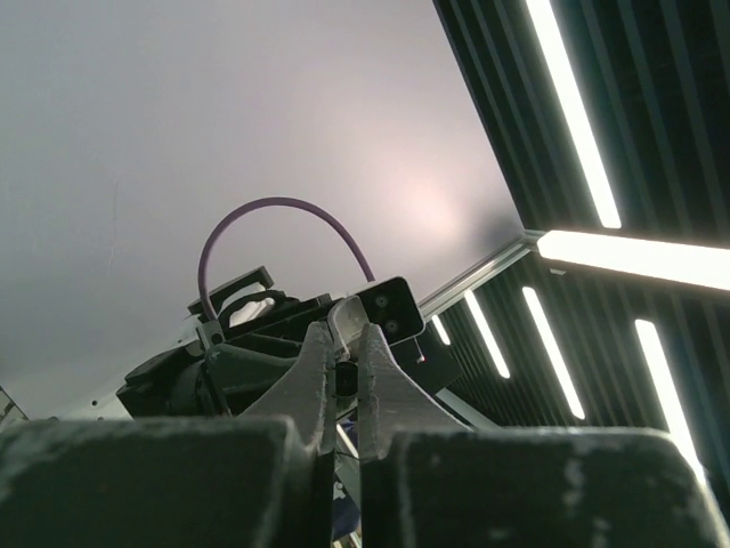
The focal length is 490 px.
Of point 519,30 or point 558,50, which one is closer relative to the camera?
point 558,50

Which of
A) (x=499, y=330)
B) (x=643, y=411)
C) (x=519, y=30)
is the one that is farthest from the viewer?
(x=499, y=330)

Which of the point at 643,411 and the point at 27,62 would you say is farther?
the point at 643,411

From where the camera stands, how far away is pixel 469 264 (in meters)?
0.990

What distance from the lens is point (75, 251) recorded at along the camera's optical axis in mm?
721

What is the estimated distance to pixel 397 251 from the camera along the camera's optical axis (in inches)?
36.31

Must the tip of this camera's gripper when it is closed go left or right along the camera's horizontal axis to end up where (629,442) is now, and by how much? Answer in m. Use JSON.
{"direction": "right", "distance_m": 0.023}

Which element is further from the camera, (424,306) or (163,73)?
(424,306)

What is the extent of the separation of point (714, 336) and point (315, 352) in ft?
9.819

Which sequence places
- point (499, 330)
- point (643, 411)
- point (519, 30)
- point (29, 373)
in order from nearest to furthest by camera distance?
point (29, 373) < point (519, 30) < point (643, 411) < point (499, 330)

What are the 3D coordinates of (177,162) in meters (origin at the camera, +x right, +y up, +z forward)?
(-0.291, 0.173, 0.754)

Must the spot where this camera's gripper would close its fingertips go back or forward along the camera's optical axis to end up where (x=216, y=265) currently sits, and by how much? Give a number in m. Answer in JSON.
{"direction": "forward", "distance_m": 0.651}

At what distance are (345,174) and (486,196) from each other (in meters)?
0.301

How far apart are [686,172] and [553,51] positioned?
0.773 metres

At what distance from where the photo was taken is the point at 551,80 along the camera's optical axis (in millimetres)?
2373

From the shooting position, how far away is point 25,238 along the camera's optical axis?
0.694 metres

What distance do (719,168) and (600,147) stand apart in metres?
0.516

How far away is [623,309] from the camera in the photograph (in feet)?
9.634

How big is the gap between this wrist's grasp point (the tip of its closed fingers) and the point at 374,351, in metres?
0.035

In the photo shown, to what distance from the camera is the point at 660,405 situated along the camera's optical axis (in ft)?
10.011

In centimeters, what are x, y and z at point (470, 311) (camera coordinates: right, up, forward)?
(91.8, -32.2, 429.4)

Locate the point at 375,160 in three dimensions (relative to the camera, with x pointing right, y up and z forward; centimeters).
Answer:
(1.9, 20.2, 87.6)

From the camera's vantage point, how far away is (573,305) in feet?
10.817

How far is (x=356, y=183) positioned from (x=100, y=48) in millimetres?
436

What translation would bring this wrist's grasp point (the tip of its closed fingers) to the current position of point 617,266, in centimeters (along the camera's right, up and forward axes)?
(38.2, 2.9, 58.6)

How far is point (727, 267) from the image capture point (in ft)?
1.969

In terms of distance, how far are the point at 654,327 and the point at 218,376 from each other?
3082mm
